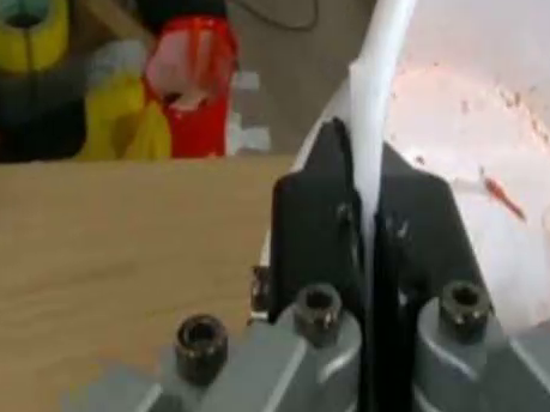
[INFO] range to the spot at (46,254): 602mm
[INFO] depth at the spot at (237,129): 1967mm
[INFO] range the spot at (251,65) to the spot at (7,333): 1705mm
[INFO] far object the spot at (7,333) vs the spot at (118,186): The spot at (118,186)
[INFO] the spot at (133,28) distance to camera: 1798mm
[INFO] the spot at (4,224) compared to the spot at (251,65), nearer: The spot at (4,224)
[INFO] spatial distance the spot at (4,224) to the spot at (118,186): 121mm
